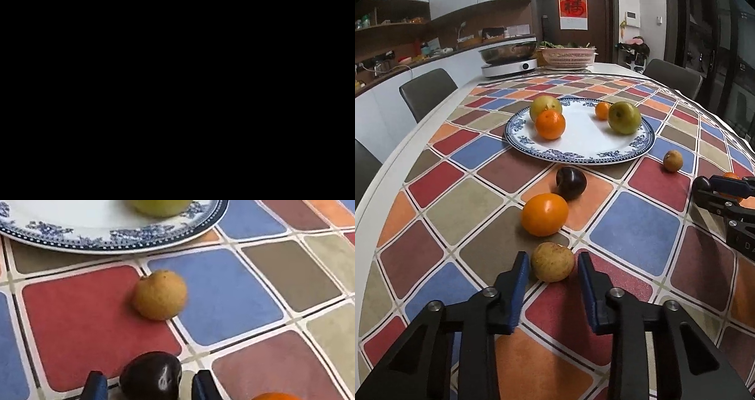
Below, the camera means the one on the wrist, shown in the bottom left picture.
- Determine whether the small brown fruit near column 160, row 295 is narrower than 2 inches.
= Yes
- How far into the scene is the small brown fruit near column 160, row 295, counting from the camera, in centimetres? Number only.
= 15.2
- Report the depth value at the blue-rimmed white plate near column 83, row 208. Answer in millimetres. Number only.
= 217
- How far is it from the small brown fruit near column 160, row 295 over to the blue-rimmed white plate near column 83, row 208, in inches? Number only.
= 4.1
